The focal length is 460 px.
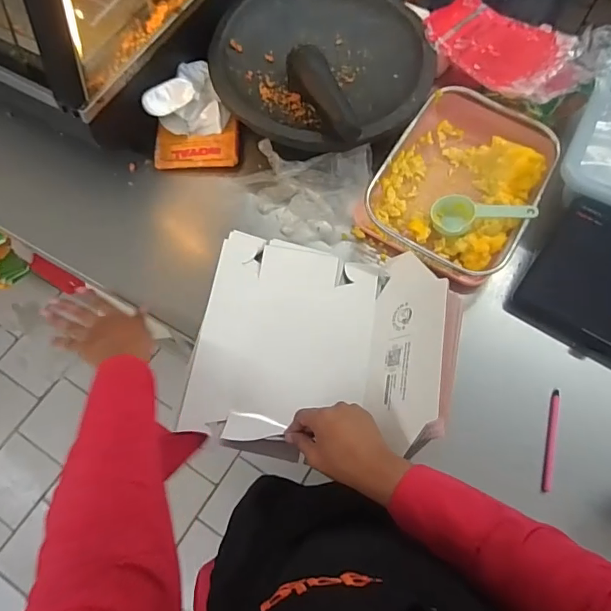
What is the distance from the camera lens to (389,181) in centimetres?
67.8

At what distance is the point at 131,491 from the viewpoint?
405 millimetres

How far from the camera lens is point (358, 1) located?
780 millimetres

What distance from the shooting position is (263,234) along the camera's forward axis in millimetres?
707

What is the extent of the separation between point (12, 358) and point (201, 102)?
1.126 m

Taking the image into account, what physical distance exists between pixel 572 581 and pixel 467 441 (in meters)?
0.362

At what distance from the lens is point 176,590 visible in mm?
372

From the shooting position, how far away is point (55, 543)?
36.6 cm

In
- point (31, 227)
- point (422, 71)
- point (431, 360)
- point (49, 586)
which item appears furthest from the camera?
point (31, 227)

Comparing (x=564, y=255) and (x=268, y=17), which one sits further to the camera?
(x=268, y=17)

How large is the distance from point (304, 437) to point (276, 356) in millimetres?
139

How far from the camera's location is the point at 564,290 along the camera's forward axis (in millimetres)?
628

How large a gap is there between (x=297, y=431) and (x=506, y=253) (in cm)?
37.5

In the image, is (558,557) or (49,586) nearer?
(49,586)

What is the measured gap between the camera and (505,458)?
0.678 metres

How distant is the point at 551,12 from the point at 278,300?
1767 mm

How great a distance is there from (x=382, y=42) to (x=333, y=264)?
382 millimetres

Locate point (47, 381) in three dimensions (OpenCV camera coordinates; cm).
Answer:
(-79.1, 23.4, 141.3)

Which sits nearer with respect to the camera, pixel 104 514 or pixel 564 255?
pixel 104 514

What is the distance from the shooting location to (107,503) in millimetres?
387

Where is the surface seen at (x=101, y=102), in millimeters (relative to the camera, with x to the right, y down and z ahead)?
(-272, -271, 626)

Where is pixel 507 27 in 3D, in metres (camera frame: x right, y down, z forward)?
(0.319, -0.438, 0.744)

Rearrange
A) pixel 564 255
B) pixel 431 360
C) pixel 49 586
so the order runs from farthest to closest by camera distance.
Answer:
pixel 564 255 → pixel 431 360 → pixel 49 586
